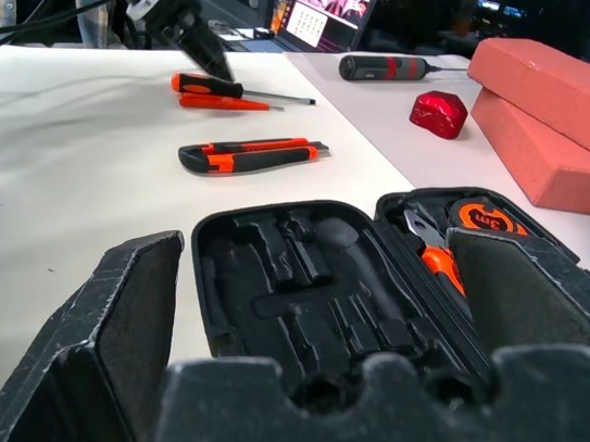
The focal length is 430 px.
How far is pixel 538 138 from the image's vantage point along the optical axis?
1.461 feet

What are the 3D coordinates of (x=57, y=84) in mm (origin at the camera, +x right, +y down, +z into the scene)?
(-255, -147, 459)

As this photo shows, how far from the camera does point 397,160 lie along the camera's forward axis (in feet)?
1.53

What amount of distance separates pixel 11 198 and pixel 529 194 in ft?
1.51

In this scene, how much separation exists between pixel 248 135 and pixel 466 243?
37.9 cm

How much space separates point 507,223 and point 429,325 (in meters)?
0.14

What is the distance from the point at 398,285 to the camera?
0.927ft

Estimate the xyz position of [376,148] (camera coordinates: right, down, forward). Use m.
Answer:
(0.090, -0.081, 0.481)

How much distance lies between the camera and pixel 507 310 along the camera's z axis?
78 millimetres

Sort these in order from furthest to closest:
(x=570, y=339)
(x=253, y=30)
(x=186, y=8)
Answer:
(x=253, y=30) → (x=186, y=8) → (x=570, y=339)

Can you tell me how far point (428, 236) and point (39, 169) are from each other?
1.032ft

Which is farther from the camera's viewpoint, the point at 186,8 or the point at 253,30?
the point at 253,30

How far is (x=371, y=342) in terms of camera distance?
0.797ft

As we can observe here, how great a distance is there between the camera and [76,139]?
1.278 ft

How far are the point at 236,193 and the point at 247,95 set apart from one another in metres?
0.20

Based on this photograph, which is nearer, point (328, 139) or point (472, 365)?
point (472, 365)

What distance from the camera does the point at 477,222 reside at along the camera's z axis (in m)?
0.34

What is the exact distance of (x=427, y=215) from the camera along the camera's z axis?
349 millimetres

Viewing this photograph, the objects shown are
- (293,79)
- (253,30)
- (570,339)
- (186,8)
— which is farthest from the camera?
(253,30)

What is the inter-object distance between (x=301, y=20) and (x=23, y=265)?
91.6 cm

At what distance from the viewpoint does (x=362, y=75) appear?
24.23 inches

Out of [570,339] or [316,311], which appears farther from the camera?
[316,311]

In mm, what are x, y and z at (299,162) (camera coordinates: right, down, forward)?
(4, -58, 428)
